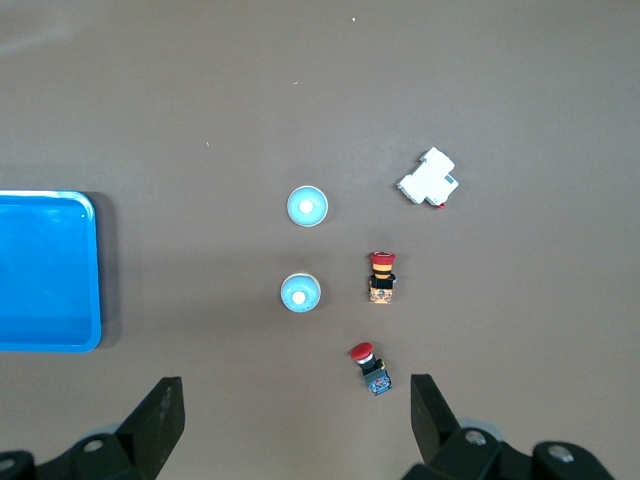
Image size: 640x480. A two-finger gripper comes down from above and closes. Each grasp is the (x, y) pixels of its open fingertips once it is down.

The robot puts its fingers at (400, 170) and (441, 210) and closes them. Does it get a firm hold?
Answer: Yes

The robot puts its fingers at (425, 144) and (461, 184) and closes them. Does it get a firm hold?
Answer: Yes

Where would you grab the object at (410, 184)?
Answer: [[422, 149], [433, 207]]

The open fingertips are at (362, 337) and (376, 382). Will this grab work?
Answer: No

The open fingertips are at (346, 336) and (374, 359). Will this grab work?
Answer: No

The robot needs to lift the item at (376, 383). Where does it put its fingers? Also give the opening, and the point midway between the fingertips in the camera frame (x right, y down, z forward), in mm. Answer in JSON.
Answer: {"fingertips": [[357, 373], [387, 357]], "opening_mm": 56, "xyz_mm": [82, 204, 633]}

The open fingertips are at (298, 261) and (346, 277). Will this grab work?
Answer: No

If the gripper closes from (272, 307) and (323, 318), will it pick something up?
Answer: No

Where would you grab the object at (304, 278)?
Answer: [[277, 281], [324, 300]]

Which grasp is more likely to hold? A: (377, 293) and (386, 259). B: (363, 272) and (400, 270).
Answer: B

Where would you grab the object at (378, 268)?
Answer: [[364, 276], [400, 276]]

